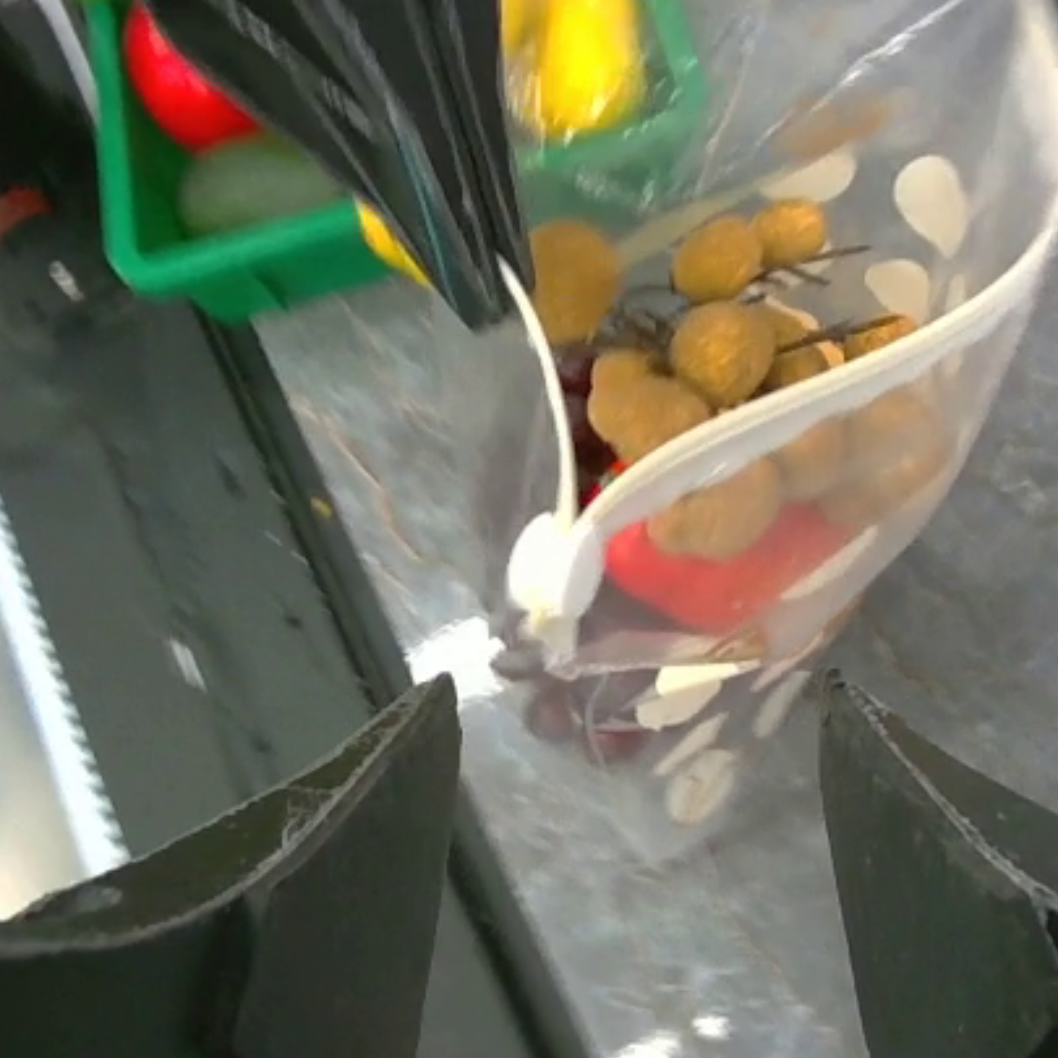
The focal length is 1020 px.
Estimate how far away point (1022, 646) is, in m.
0.387
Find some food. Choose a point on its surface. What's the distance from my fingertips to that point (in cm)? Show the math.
Where the fingertips would meet: at (637, 712), depth ~ 14.9 cm
Food: at (189, 108), depth ~ 42.6 cm
Ahead = object depth - fingertip depth = 42.6 - 14.9 = 27.7 cm
Right of the fingertips ~ -19.3 cm
Down from the fingertips ~ -21.5 cm
Distance = sqrt(ahead**2 + right**2 + down**2) = sqrt(27.7**2 + (-19.3)**2 + (-21.5)**2) = 40.0 cm
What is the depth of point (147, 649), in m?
0.422
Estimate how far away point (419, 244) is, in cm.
19.0
